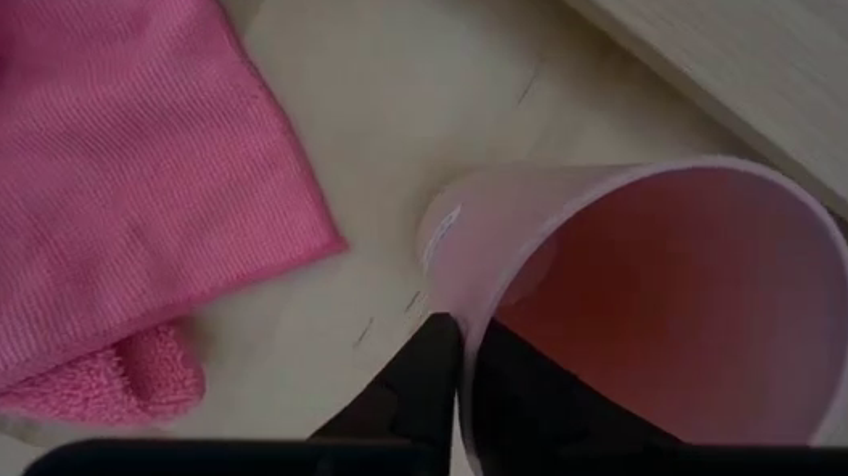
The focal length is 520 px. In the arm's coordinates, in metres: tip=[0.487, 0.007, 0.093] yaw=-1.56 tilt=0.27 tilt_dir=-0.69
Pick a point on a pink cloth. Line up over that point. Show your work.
Pink cloth: pixel (107, 192)
Going straight down, the gripper lands at: (395, 265)
Gap right in the image ≈ -0.099 m
Gap up in the image ≈ 0.030 m
Image right, in the arm's axes = (cos(yaw), sin(yaw)) = (cos(-1.56), sin(-1.56)) = (0.011, -1.000)
Image up, in the arm's axes = (-sin(yaw), cos(yaw)) = (1.000, 0.011)
Move = gap right · image right + gap up · image up = -0.099 · (0.011, -1.000) + 0.030 · (1.000, 0.011) = (0.029, 0.099) m
Target = tip + move = (0.487, 0.007) + (0.029, 0.099) = (0.516, 0.106) m
Length of the move = √(0.029² + 0.099²) = 0.103 m
Lined up before moving (within 0.02 m)? 0.103 ≥ 0.02, so no
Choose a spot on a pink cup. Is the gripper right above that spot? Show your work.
Pink cup: pixel (663, 270)
Going straight down, the gripper lands at: (395, 265)
Gap right in the image ≈ 0.065 m
Gap up in the image ≈ 0.008 m
Image right, in the arm's axes = (cos(yaw), sin(yaw)) = (cos(-1.56), sin(-1.56)) = (0.011, -1.000)
Image up, in the arm's axes = (-sin(yaw), cos(yaw)) = (1.000, 0.011)
Move = gap right · image right + gap up · image up = 0.065 · (0.011, -1.000) + 0.008 · (1.000, 0.011) = (0.009, -0.065) m
Target = tip + move = (0.487, 0.007) + (0.009, -0.065) = (0.496, -0.058) m
Length of the move = √(0.009² + (-0.065)²) = 0.066 m
Lined up (within 0.02 m)? 0.066 ≥ 0.02, so no
